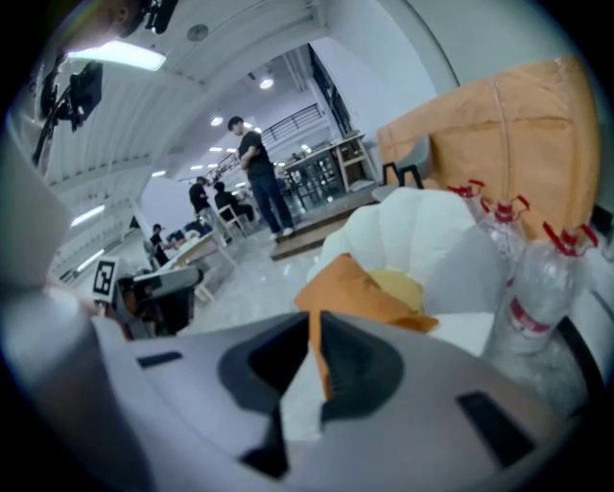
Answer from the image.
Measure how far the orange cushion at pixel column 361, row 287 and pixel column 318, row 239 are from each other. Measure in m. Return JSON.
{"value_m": 1.20}
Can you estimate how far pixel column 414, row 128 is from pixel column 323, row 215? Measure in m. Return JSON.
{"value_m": 1.39}
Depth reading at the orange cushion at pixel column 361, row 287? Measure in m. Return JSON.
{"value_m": 0.45}
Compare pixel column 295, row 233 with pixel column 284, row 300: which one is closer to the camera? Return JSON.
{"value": "pixel column 284, row 300"}
